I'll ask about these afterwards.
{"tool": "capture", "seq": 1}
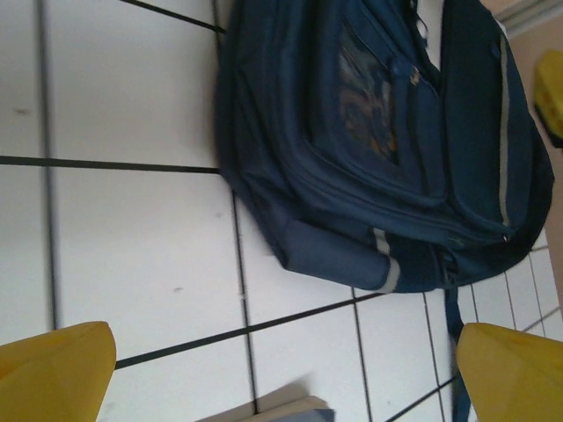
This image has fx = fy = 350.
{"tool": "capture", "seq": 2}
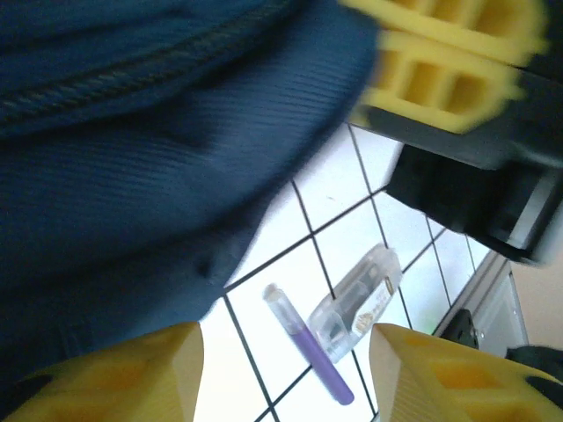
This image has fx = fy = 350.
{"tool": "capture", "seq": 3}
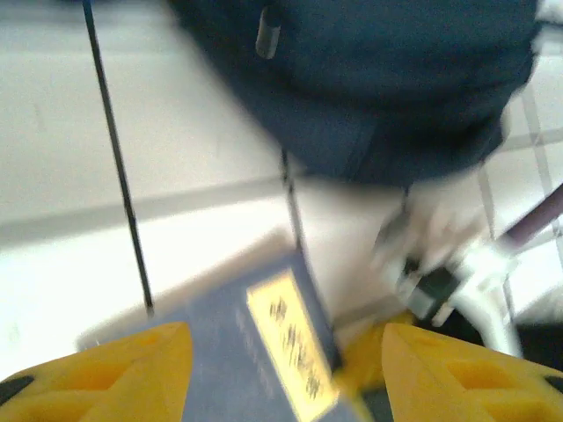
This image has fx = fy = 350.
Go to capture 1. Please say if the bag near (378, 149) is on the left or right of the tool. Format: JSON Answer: {"result": "right"}
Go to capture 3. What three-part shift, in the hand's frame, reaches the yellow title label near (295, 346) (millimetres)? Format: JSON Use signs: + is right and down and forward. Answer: {"right_mm": 8, "down_mm": 103, "forward_mm": 92}
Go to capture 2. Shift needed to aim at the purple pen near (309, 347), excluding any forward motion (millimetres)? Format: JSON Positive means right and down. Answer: {"right_mm": 22, "down_mm": 156}
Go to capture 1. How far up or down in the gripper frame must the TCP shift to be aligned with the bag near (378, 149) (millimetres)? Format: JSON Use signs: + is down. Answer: {"down_mm": -8}
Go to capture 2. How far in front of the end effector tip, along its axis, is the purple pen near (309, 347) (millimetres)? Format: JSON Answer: {"result_mm": 139}
